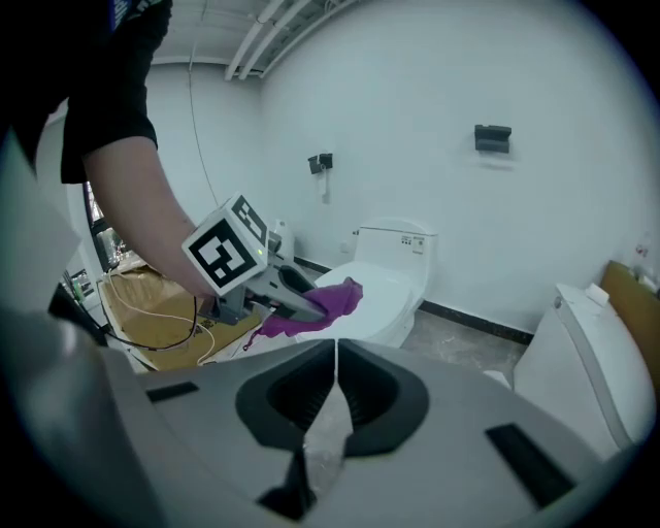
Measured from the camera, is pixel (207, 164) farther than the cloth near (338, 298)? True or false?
true
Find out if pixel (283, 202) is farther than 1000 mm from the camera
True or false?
true
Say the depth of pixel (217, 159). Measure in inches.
Somewhere near 50.4 in.
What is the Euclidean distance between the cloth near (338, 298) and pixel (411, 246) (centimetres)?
I'd say 54.2 cm.
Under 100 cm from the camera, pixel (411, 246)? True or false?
true
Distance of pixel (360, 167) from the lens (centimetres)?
Depth: 95.4 cm.
